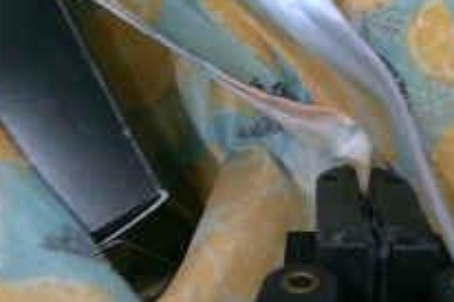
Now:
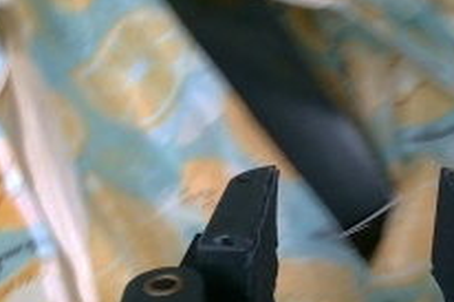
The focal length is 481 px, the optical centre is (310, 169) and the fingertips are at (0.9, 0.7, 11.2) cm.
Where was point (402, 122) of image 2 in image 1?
[221, 107]
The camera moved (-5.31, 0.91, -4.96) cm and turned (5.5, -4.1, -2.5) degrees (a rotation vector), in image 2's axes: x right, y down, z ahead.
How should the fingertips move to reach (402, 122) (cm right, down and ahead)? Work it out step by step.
Match in image 1: (221, 107)
Lens distortion: small
With the camera's turn undone = (221, 107) rotated by (-5.5, 4.1, 2.5) degrees = (258, 151)
Disparity in x = 258 - 402 = -144 px
Pixels from centre = 258 - 310 = -52 px
Depth = (focal length * move right - pixels from centre * move ahead) / disparity = (481 * (-5.31) - (-52) * (-4.96)) / (-144) = (-2554.11 - 257.92) / (-144) = -2812.03 / (-144) = 19.5 cm
Right of the camera = (x - centre x) * depth / focal length = (402 - 310) * 19.5 / 481 = 3.7 cm
Down from the camera = (y - centre y) * depth / focal length = (122 - 169) * 19.5 / 481 = -1.9 cm
Offset = (right, down, depth) - fingertips = (3.7, -1.9, 19.5) - (0.9, 0.7, 11.2) = (2.8, -2.6, 8.3) cm
Between the fingers? no
